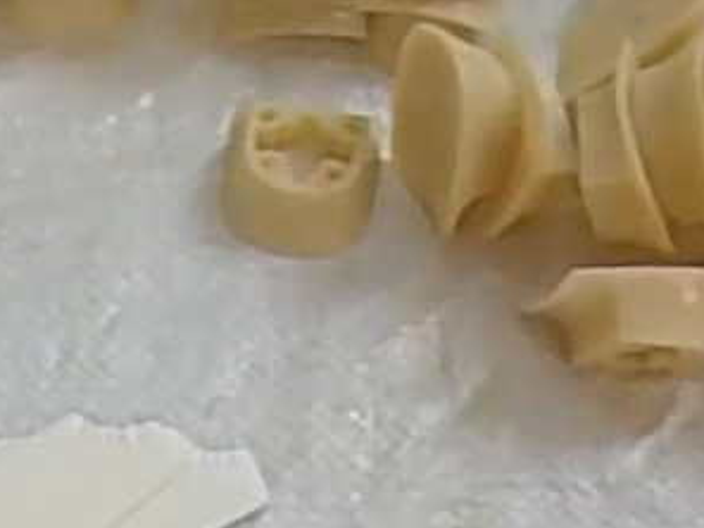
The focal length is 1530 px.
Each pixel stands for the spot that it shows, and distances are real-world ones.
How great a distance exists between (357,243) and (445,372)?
0.04 metres

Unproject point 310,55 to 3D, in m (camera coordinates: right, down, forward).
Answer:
(-0.011, -0.056, 0.411)

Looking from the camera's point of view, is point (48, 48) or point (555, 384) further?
point (48, 48)

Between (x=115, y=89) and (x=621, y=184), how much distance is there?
0.14 m

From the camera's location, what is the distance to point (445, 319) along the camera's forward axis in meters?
0.37

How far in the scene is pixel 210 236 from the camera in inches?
14.98

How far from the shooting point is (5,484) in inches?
13.29

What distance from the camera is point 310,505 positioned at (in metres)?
0.34

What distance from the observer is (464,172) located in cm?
36.3

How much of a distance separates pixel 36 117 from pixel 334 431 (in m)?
0.12

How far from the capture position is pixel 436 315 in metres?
0.37

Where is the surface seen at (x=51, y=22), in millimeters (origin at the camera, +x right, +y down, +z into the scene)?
(-82, -65, 410)

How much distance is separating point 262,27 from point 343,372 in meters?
0.10

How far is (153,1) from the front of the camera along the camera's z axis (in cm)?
41.6

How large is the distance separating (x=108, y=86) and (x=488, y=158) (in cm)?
10.6

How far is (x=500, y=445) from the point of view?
14.02 inches

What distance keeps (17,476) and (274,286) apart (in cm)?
7.7

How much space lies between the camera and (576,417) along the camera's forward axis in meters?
0.36

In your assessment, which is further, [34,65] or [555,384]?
[34,65]

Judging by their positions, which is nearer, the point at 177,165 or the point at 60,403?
the point at 60,403

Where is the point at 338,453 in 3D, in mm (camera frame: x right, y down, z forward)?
(-3, 43, 350)
